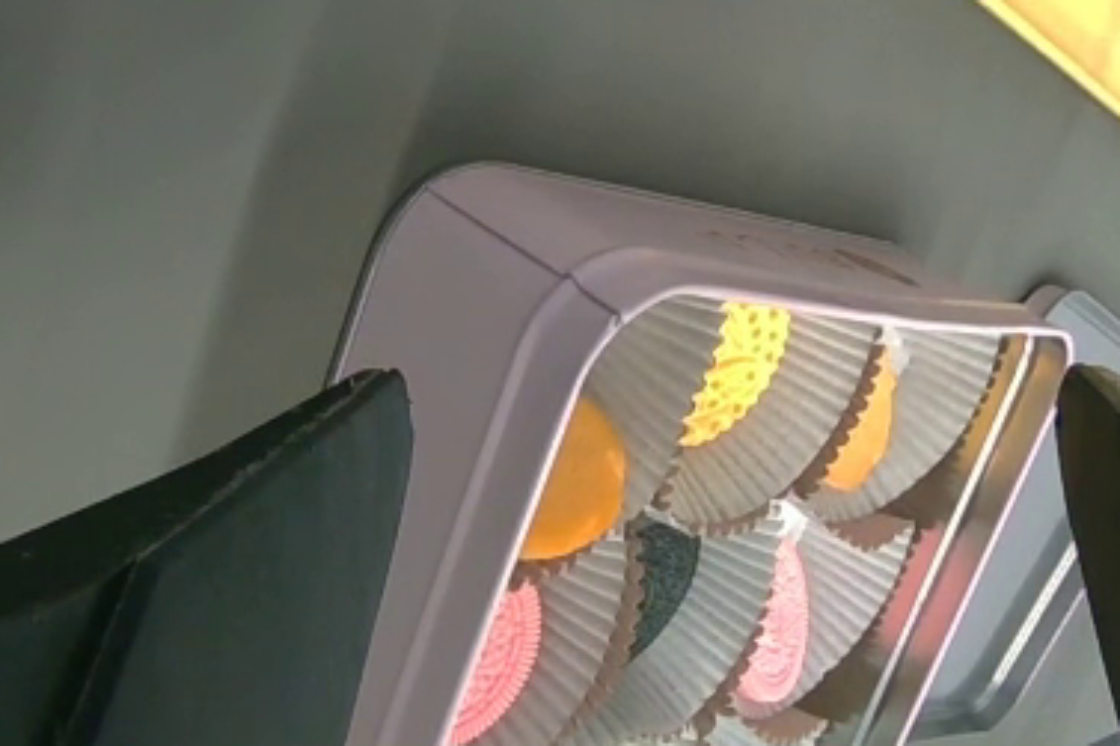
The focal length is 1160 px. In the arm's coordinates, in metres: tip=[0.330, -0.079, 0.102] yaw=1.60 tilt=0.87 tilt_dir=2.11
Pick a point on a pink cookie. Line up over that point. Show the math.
Pink cookie: at (776, 667)
Spot straight below the gripper: (375, 191)
Gap right in the image ≈ 0.076 m
Gap up in the image ≈ -0.157 m
Image right, in the arm's axes = (cos(yaw), sin(yaw)) = (cos(1.60), sin(1.60)) = (-0.029, 1.000)
Image up, in the arm's axes = (-sin(yaw), cos(yaw)) = (-1.000, -0.029)
Move = gap right × image right + gap up × image up = 0.076 × (-0.029, 1.000) + (-0.157) × (-1.000, -0.029) = (0.155, 0.081) m
New position = tip + move = (0.330, -0.079) + (0.155, 0.081) = (0.485, 0.002) m
Length of the move = √(0.155² + 0.081²) = 0.175 m
Lined up already (within 0.02 m)? 0.175 ≥ 0.02, so no
